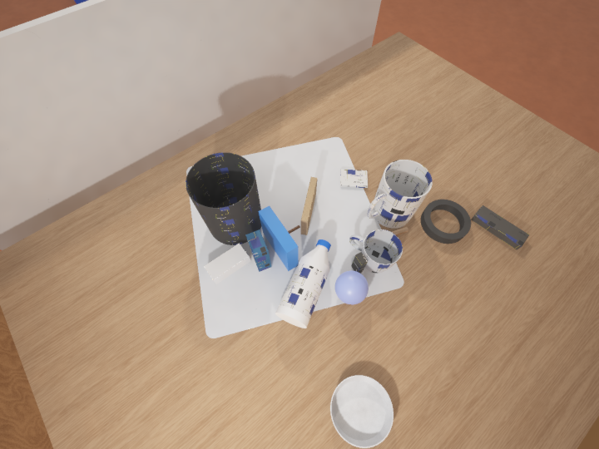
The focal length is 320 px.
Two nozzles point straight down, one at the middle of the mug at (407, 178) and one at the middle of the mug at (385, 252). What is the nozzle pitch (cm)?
13.5 cm
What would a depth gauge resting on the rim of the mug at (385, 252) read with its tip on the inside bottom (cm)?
6.4 cm
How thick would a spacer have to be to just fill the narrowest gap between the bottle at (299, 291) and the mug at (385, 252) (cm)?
4.1 cm
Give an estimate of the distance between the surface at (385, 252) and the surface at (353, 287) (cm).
14.4 cm
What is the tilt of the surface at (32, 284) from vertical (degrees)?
90°
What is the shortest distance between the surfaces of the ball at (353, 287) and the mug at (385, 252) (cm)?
2.7 cm
